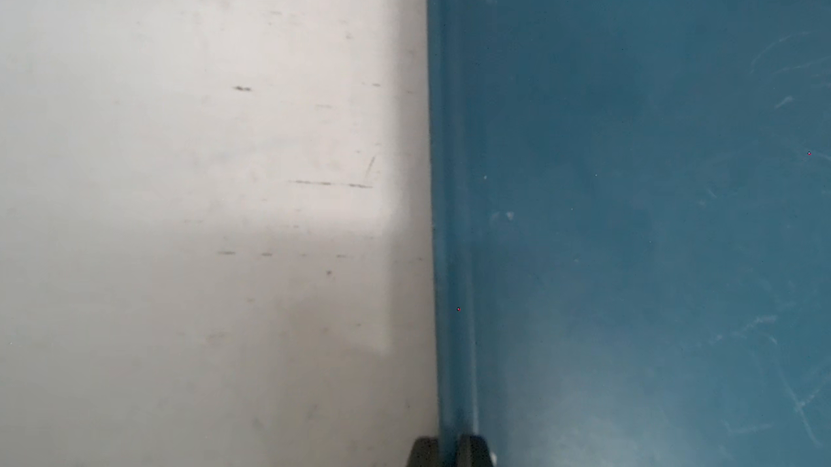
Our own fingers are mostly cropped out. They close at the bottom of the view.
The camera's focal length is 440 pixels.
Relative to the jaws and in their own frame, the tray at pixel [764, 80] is 8.2 centimetres to the right, 6.3 centimetres up and 5.6 centimetres forward.
